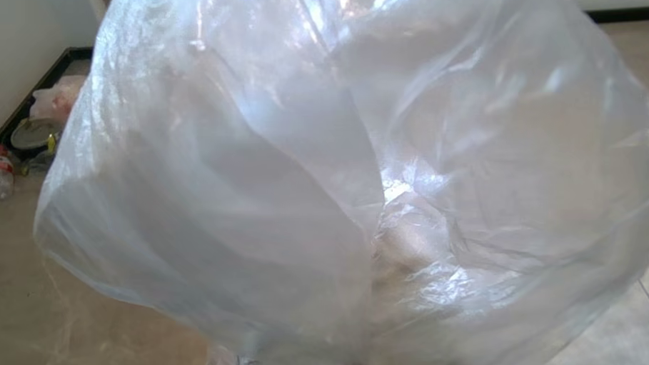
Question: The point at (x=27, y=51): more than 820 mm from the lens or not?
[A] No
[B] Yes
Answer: [B] Yes

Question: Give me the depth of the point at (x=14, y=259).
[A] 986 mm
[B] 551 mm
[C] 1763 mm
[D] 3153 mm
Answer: [A] 986 mm

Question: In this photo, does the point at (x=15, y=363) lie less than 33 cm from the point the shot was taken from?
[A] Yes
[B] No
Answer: [B] No

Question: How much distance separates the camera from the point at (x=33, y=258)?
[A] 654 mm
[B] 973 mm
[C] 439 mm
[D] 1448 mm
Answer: [B] 973 mm

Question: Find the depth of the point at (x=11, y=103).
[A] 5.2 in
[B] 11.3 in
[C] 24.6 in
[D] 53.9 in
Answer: [D] 53.9 in

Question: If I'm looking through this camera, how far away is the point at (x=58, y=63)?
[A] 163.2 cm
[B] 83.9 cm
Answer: [A] 163.2 cm

